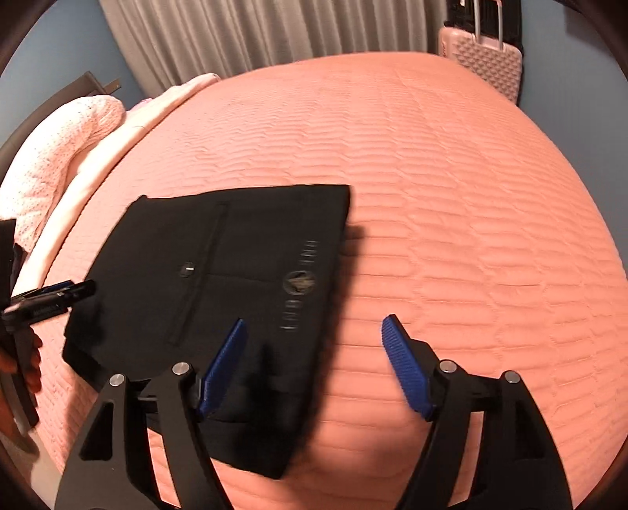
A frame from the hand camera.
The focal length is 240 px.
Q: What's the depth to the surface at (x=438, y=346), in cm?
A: 15.5
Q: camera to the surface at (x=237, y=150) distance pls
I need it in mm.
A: 367
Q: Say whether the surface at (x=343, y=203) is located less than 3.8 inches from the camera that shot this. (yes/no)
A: no
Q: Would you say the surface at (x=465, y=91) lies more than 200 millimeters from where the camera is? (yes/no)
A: yes
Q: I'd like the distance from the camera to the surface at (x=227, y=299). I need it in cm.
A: 17.0
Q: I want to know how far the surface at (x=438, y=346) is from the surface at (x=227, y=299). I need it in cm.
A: 16.2
